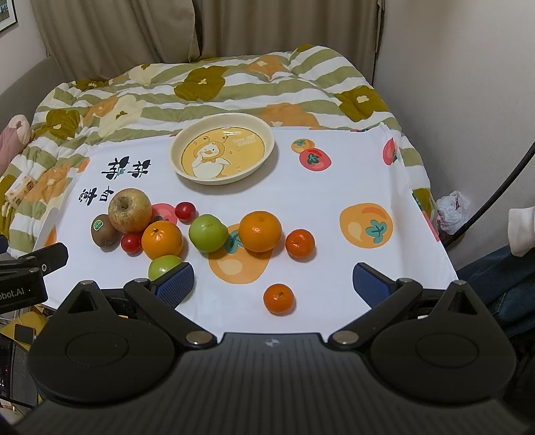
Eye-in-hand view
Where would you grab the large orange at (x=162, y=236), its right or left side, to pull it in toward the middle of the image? right
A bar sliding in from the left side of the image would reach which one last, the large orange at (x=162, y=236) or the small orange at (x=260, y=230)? the small orange
